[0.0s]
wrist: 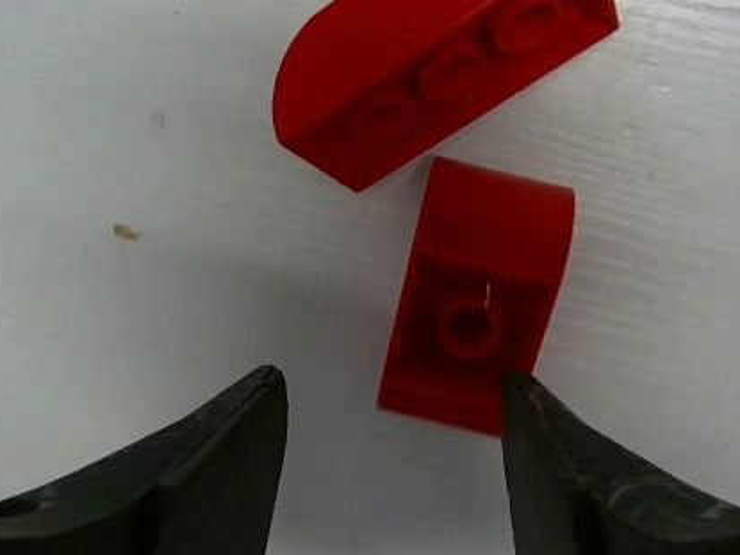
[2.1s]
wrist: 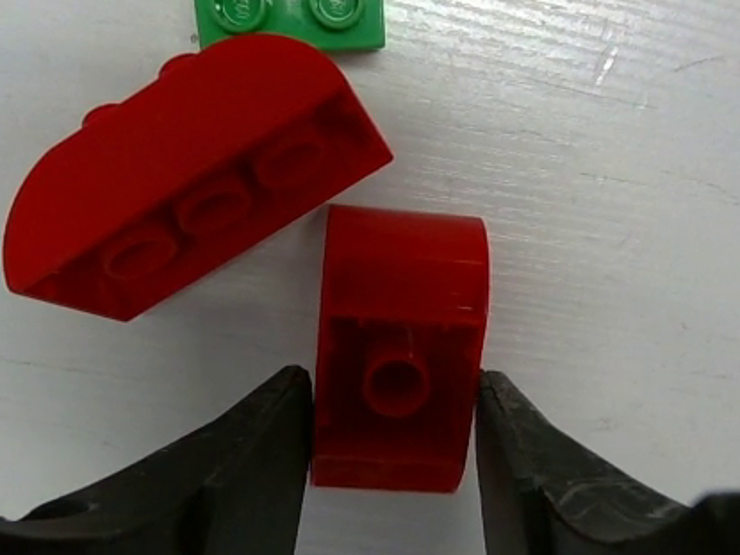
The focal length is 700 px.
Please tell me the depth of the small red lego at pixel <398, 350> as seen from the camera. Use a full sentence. The range from the camera to the small red lego at pixel <398, 350> is 5.1 inches.
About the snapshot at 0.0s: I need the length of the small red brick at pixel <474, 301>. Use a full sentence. The object referred to as the small red brick at pixel <474, 301> is roughly 2.3 inches long.
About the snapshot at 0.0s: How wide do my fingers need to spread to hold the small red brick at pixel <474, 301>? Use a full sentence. From the image, the width of the small red brick at pixel <474, 301> is estimated at 1.3 inches.
